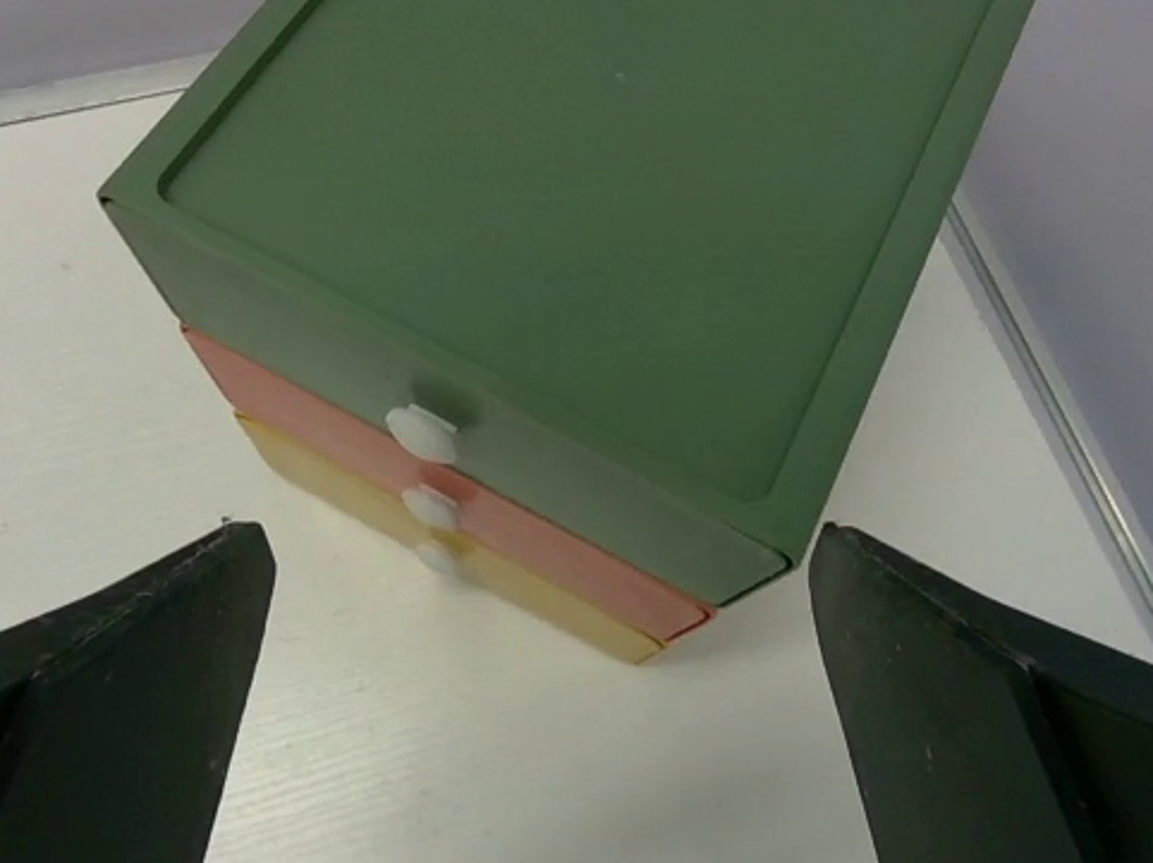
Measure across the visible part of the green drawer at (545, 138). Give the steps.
Real span ≈ 18.1 cm
Edge pixels: (259, 14), (908, 297)
Span in pixels = √((908 - 259)² + (297 - 14)²) = 708 px
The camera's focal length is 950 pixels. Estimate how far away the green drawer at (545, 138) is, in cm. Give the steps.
Distance from the camera = focal length × real span / span in pixels = 950 × 18.1 / 708 = 24.3 cm
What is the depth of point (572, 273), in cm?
22.8
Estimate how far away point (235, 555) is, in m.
0.134
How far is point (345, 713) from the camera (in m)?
0.391
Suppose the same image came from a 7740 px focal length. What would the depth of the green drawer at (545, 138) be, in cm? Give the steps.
Distance from the camera = focal length × real span / span in pixels = 7740 × 18.1 / 708 = 197.9 cm
